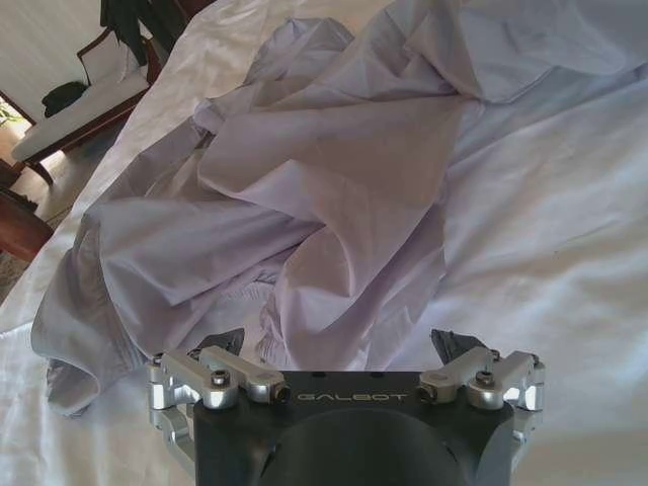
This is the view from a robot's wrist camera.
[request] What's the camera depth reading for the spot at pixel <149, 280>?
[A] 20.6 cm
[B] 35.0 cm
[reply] B
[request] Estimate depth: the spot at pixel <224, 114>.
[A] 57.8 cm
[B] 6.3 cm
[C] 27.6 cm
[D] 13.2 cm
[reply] A
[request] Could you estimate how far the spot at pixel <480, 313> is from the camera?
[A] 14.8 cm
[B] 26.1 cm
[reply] B
